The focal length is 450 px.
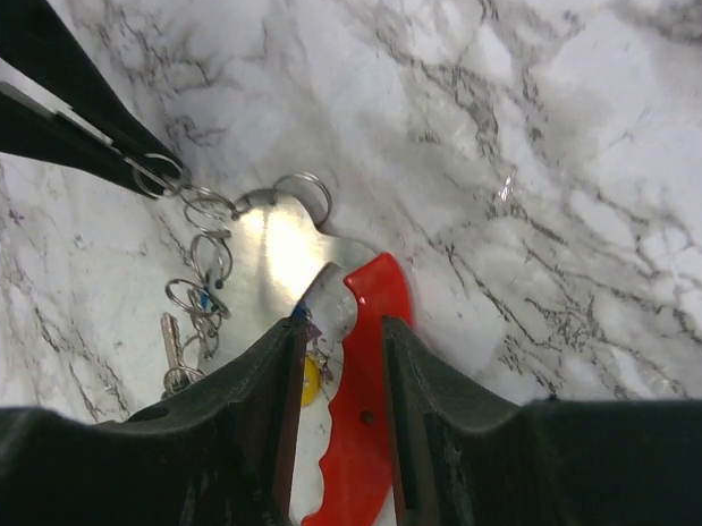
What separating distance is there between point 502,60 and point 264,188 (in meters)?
0.10

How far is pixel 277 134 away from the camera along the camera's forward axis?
0.19 meters

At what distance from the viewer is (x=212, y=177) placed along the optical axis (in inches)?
7.82

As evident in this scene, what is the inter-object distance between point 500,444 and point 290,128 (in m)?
0.17

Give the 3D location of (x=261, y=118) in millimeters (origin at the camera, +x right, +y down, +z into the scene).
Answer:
(-38, -61, 190)

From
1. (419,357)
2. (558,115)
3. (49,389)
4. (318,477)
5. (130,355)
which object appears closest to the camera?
(419,357)

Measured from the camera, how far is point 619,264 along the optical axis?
135 millimetres

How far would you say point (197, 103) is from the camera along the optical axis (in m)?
0.20

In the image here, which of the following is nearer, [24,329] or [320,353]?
[320,353]

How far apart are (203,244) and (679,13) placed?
0.19 m

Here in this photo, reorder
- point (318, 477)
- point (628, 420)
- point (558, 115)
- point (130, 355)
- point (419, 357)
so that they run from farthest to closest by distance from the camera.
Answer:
point (130, 355) > point (318, 477) > point (558, 115) > point (419, 357) > point (628, 420)

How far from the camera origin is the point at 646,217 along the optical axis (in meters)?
0.13

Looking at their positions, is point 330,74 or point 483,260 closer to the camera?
point 483,260

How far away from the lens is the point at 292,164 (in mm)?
183

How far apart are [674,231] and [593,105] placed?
0.05 m

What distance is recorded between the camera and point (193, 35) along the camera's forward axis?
20.7 cm

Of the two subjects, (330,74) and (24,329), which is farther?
(24,329)

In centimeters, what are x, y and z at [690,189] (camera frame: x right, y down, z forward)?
(10.0, -2.2, 12.8)

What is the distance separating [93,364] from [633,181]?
24.6 cm

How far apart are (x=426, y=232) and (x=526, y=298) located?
0.133 ft

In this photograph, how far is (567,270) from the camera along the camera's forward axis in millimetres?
140

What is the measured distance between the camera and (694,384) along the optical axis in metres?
0.12

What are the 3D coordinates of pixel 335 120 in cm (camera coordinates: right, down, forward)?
(-0.6, -5.6, 17.6)
